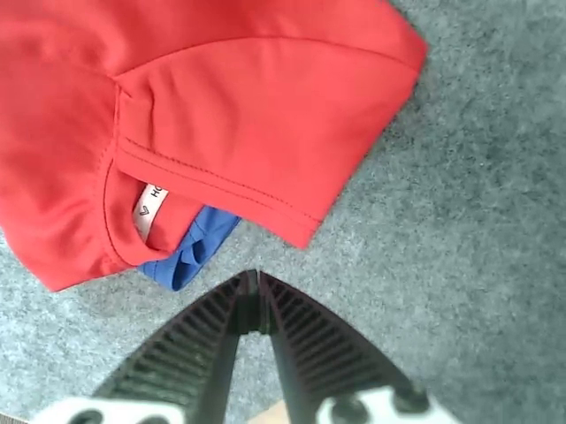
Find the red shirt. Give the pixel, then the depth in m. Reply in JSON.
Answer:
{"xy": [220, 114], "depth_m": 0.171}

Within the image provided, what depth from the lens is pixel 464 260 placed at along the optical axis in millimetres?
205

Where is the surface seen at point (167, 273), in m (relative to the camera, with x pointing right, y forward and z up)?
(-0.059, 0.208, -0.031)

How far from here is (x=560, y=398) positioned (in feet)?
0.69

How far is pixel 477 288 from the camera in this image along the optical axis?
0.21 meters

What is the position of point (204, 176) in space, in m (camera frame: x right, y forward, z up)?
(-0.035, 0.182, 0.017)

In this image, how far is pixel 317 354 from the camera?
3.66 inches

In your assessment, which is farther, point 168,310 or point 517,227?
point 168,310

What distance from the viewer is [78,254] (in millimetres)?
183

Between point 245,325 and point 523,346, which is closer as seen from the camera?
point 245,325

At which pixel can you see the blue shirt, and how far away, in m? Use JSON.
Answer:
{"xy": [190, 252], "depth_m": 0.207}

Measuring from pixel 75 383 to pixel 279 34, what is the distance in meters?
0.23

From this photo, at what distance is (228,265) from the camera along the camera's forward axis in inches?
8.58

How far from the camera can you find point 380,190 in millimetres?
203

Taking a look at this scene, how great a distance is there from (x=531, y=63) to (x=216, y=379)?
0.643 feet

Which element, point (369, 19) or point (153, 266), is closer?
point (369, 19)

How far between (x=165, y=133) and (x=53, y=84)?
0.04 metres

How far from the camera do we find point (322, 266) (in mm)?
212

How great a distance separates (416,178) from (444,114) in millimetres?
33
